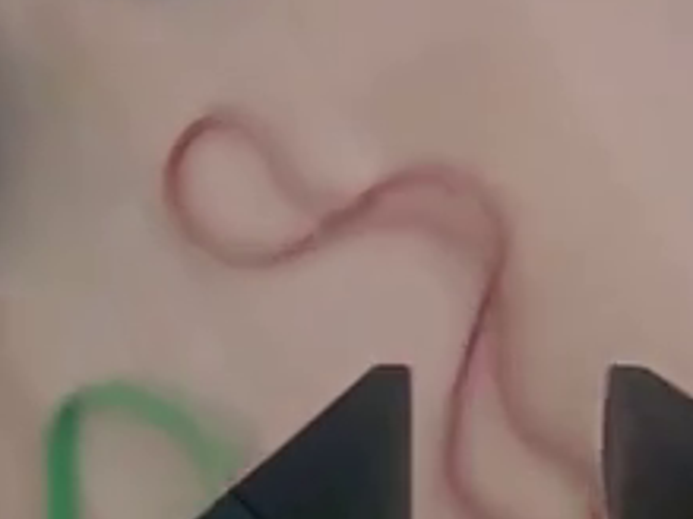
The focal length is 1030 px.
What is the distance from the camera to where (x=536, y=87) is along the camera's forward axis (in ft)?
0.77

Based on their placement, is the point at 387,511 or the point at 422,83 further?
the point at 422,83

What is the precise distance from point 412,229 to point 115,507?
90 mm

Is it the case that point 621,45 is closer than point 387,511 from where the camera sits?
No

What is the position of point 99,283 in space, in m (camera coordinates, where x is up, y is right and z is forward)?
(-0.005, -0.056, 0.240)

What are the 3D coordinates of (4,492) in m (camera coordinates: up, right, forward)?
(-0.052, -0.076, 0.234)

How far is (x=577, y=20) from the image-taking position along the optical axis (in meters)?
0.24

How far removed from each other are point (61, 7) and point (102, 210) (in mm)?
52

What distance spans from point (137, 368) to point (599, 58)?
12.7 cm

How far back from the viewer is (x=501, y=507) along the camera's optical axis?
220 millimetres

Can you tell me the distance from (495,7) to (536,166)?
0.129 ft

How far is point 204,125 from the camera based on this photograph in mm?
243

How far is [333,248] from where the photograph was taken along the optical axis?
235 millimetres

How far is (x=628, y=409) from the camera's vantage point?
0.10 m

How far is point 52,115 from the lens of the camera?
0.25 meters

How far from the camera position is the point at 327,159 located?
239 mm

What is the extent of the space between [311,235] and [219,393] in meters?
0.04

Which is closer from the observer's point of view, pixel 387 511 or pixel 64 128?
pixel 387 511

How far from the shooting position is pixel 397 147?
0.778ft

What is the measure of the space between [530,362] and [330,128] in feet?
0.23

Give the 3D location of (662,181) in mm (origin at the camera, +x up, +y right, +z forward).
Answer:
(17, 71, 228)
